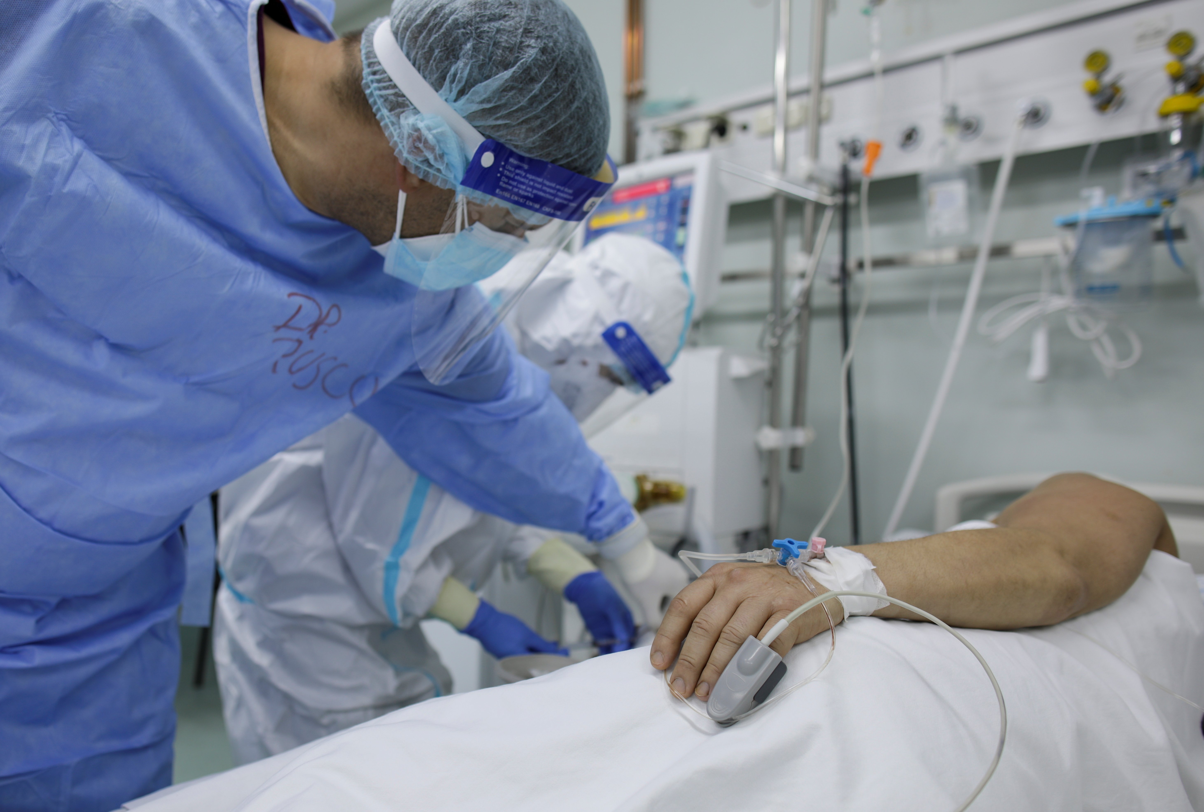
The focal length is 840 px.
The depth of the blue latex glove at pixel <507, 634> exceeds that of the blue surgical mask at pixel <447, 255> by 42.2 cm.
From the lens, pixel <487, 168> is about 68.0 cm away.
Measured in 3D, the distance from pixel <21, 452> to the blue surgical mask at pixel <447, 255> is 37.6 cm.
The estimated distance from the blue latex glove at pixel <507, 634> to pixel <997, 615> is 66.9 cm.
